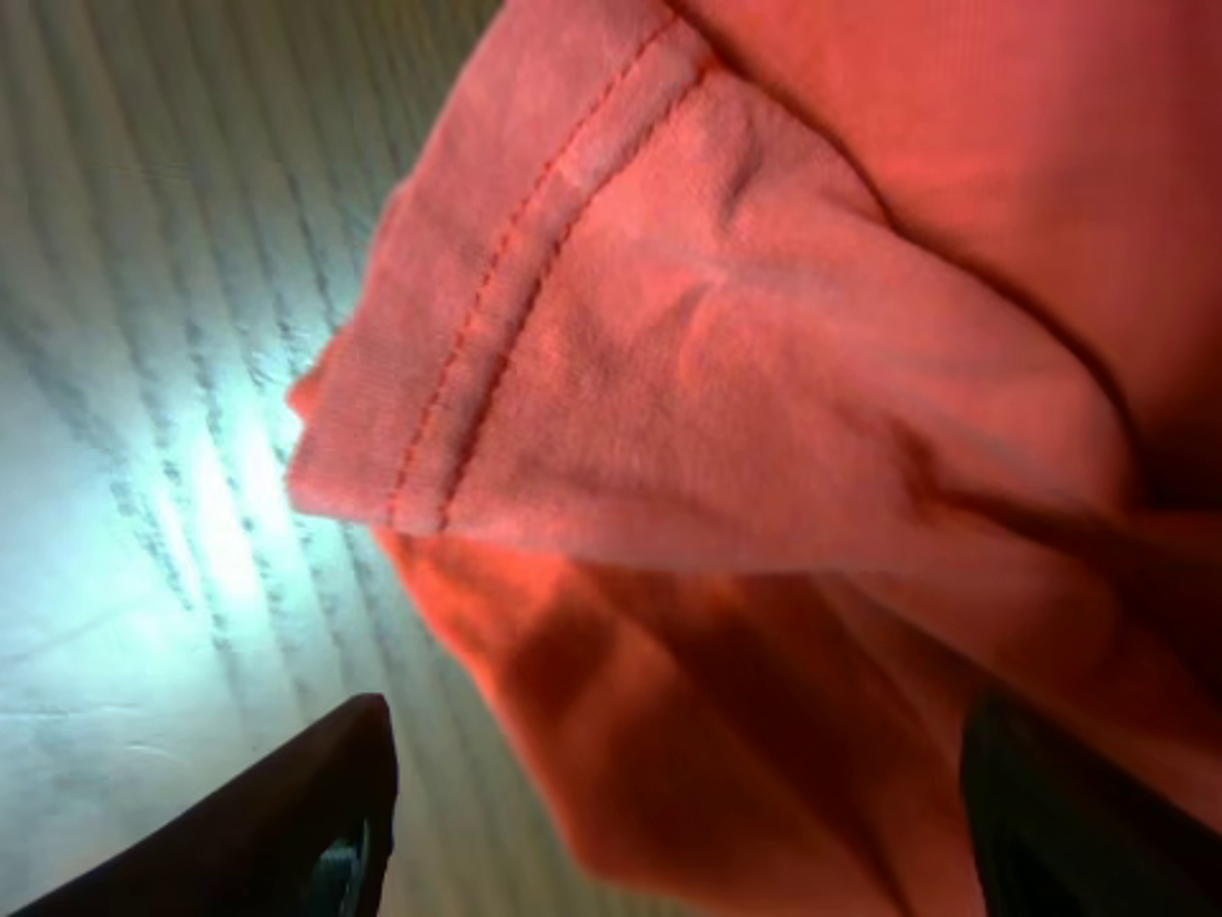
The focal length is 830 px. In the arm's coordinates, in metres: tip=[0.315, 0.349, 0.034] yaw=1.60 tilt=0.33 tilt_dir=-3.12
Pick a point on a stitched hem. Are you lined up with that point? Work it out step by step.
Stitched hem: at (505, 284)
Where the gripper would land: (671, 641)
Gap right in the picture ≈ -0.026 m
Gap up in the picture ≈ 0.057 m
Picture right, in the arm's axes = (cos(yaw), sin(yaw)) = (cos(1.60), sin(1.60)) = (-0.029, 1.000)
Picture up, in the arm's axes = (-sin(yaw), cos(yaw)) = (-1.000, -0.029)
Move = gap right · picture right + gap up · picture up = -0.026 · (-0.029, 1.000) + 0.057 · (-1.000, -0.029) = (-0.056, -0.028) m
New position = tip + move = (0.315, 0.349) + (-0.056, -0.028) = (0.259, 0.321) m
Distance to move = √((-0.056)² + (-0.028)²) = 0.063 m
Lined up (within 0.02 m)? 0.063 ≥ 0.02, so no
